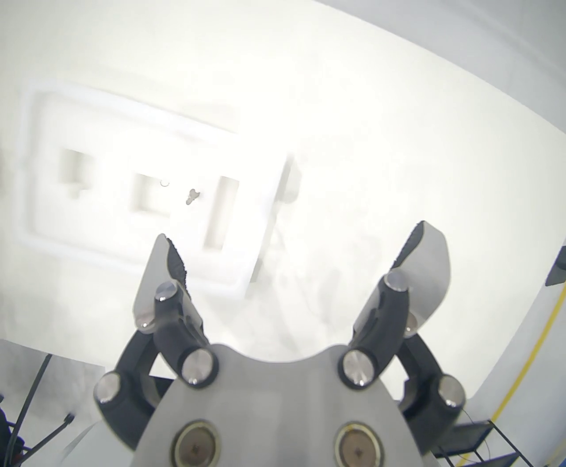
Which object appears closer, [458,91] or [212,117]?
[212,117]

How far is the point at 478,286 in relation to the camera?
0.366 m

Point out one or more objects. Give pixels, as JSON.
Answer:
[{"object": "white foam tray", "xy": [40, 101]}]

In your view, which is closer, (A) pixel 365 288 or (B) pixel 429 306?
(B) pixel 429 306

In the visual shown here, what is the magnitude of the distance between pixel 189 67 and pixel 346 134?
21.5 cm

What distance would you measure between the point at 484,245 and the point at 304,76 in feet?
1.307

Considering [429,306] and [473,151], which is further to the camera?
[473,151]

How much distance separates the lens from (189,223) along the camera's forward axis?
258 mm

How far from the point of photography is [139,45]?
234 mm

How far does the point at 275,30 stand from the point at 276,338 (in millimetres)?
442

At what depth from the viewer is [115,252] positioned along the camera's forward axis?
0.256 metres

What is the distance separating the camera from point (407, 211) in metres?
0.319

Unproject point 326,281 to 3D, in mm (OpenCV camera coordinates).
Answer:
(68, 89, 333)

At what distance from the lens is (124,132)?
0.746 feet

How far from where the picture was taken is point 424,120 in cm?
29.1

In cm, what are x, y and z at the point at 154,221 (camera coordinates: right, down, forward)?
(-15.8, -0.3, 25.4)

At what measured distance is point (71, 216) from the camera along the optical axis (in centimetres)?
24.0

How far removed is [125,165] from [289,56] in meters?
0.238
